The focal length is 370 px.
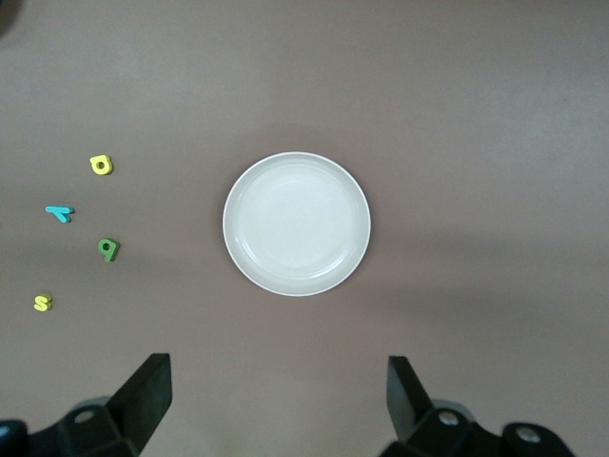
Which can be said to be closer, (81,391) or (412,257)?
(412,257)

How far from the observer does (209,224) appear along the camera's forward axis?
524 mm

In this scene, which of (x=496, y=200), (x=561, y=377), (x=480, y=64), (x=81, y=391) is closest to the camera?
(x=480, y=64)

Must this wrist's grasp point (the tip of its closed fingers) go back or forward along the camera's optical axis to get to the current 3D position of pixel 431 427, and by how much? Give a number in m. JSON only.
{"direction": "back", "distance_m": 0.063}

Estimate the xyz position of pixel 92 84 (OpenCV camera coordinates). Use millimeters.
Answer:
(-286, -195, 487)

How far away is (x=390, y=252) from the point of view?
20.56 inches

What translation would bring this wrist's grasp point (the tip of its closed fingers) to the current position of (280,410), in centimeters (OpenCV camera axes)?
(-3.2, 23.1, 42.6)

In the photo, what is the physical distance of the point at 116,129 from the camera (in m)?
0.499

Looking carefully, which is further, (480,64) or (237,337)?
(237,337)

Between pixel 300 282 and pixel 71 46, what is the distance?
1.434 feet

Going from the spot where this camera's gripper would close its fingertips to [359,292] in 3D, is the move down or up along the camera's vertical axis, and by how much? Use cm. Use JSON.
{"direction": "down", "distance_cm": 3.2}

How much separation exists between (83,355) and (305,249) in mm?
400

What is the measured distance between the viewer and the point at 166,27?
468 mm

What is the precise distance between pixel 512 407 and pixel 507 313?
161mm

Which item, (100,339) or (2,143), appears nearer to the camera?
(2,143)

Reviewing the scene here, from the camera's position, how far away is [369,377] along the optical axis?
1.865ft

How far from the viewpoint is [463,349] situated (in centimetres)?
55.1

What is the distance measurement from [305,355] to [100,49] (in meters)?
0.515

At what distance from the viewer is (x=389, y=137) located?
0.488m

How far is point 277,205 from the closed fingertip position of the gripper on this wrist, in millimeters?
358

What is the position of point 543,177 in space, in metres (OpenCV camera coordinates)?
(0.319, -0.071, 0.492)

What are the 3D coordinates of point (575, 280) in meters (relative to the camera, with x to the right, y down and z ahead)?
(0.383, 0.072, 0.521)

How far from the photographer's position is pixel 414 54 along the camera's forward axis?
464 mm

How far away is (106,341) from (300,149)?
0.425 m

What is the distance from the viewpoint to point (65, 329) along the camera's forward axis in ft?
1.880

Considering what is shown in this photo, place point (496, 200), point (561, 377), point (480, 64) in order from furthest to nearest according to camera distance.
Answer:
point (561, 377)
point (496, 200)
point (480, 64)
